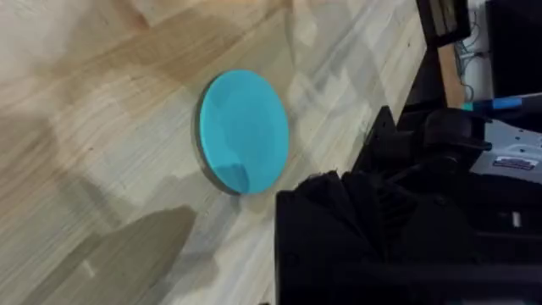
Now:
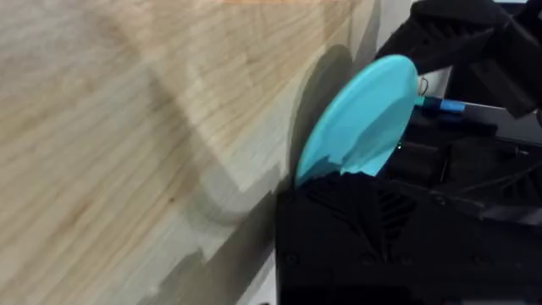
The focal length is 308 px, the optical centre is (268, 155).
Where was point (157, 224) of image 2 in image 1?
[83, 160]
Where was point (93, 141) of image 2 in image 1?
[36, 115]
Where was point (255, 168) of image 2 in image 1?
[161, 140]
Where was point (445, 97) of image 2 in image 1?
[496, 97]
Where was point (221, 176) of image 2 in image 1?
[128, 141]
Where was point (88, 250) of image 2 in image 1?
[41, 164]
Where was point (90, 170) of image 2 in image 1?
[36, 127]
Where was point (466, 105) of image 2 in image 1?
[522, 98]
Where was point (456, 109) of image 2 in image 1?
[513, 105]
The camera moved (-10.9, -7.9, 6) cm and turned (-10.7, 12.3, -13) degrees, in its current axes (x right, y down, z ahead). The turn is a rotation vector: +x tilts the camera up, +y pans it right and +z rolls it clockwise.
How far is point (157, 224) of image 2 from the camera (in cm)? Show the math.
In image 1: (83, 160)
Lens distortion: small
Corrected for the turn = (83, 160) rotated by (10.7, -12.3, 13) degrees = (-18, 38)
Disparity in y = 38 - 224 = -186 px
Pixels from centre = 38 - 155 = -117 px
Depth = (focal length * move down - pixels from centre * move ahead) / disparity = (308 * (-7.9) - (-117) * 6) / (-186) = (-2433.2 - (-702)) / (-186) = -1731.2 / (-186) = 9.3 cm
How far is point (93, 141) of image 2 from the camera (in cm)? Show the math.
In image 1: (36, 115)
Lens distortion: small
Corrected for the turn = (36, 115) rotated by (10.7, -12.3, 13) degrees = (-84, -39)
Disparity in y = -39 - 141 = -180 px
Pixels from centre = -39 - 155 = -194 px
Depth = (focal length * move down - pixels from centre * move ahead) / disparity = (308 * (-7.9) - (-194) * 6) / (-180) = (-2433.2 - (-1164)) / (-180) = -1269.2 / (-180) = 7.1 cm
